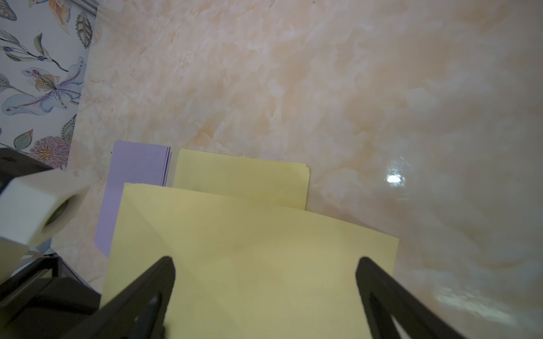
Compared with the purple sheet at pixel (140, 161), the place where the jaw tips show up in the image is lower.
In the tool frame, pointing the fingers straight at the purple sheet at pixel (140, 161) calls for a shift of 0.227 meters left and 0.061 meters down.
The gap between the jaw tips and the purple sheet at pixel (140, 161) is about 0.336 meters.
